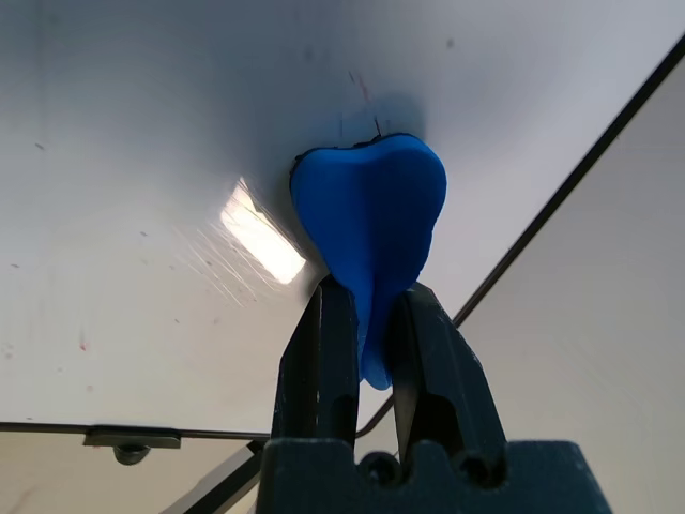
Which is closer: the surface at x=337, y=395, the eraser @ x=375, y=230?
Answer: surface at x=337, y=395
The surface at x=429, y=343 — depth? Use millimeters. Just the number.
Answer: 91
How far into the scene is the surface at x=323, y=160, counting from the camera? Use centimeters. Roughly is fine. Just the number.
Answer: 10
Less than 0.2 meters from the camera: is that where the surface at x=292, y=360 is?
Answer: yes
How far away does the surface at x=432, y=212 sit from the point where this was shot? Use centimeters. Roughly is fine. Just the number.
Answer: 10
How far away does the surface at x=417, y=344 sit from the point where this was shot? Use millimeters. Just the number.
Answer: 90
